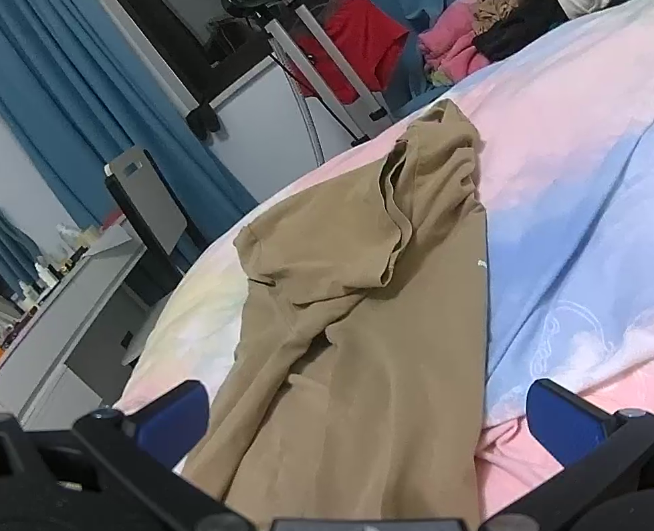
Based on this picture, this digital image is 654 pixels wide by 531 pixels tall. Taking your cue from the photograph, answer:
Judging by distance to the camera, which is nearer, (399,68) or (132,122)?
(399,68)

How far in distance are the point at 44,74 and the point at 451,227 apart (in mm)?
2037

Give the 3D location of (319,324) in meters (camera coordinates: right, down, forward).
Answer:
(-0.007, 0.051, 0.428)

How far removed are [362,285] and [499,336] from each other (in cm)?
15.0

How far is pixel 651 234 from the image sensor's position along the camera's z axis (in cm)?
26.3

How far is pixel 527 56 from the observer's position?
0.577 m

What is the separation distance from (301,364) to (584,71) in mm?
421

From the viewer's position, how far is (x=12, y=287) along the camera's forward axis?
5.393 ft

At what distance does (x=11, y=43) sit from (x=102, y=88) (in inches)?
22.70

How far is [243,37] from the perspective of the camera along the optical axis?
1.837 m

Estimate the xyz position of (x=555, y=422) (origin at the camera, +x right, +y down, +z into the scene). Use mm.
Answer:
(56, 39, 110)

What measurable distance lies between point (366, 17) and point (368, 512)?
1.291 metres

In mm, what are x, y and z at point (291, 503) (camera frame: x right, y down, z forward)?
(-25, 154, 296)

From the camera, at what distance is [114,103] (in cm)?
179.0

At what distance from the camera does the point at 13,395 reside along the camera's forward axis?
1138 mm

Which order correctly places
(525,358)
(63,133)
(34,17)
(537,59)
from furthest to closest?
(63,133), (34,17), (537,59), (525,358)

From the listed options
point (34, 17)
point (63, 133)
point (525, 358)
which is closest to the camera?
point (525, 358)

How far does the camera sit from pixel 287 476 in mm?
319

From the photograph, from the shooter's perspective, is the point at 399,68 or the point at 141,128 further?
the point at 141,128

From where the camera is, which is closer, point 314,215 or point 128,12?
point 314,215

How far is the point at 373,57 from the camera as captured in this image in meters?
1.309

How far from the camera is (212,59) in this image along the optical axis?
1.903 m

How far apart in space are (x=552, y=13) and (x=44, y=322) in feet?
5.416
